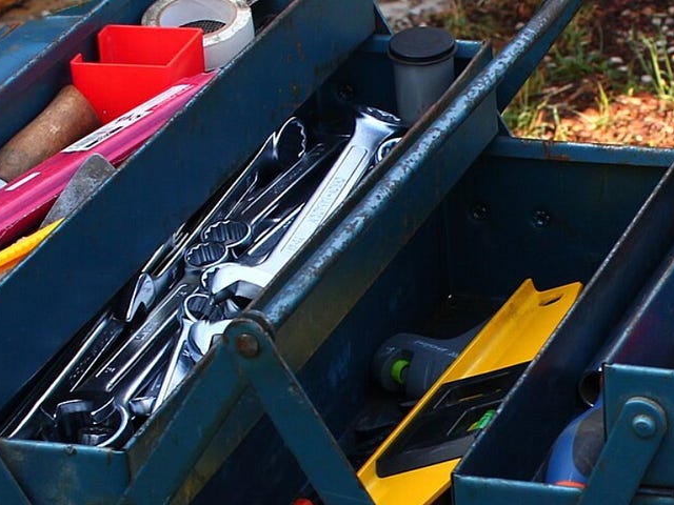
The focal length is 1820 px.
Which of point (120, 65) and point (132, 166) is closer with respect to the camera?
point (132, 166)

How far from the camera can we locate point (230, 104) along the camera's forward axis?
2703mm

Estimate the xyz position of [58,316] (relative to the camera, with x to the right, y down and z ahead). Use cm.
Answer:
(-36, 8, 234)

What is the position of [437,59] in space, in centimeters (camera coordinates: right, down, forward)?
(17, -34, 315)

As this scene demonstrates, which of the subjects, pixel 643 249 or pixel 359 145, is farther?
pixel 359 145

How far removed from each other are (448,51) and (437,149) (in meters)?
0.61

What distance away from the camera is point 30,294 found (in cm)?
225

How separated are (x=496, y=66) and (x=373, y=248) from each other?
52 centimetres

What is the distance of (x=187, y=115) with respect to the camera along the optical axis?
2.58 meters

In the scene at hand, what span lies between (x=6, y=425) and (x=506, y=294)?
3.86 ft

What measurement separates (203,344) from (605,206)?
0.86m

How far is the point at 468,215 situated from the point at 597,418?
1.12 m

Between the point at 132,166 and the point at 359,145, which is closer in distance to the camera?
the point at 132,166

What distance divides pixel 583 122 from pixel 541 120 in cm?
11

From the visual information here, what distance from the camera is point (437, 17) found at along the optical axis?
5.47 meters

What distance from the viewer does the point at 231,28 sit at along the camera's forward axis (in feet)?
10.1

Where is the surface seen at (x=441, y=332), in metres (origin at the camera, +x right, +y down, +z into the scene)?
(0.19, 0.14, 3.21)

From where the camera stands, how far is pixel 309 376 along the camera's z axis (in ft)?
9.32

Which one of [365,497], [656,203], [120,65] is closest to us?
[365,497]

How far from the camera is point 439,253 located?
10.6 ft

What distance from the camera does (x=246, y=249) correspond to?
2.79m

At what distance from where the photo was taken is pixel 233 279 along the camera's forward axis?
266 cm

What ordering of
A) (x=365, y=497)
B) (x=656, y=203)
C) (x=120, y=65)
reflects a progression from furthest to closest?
1. (x=120, y=65)
2. (x=656, y=203)
3. (x=365, y=497)
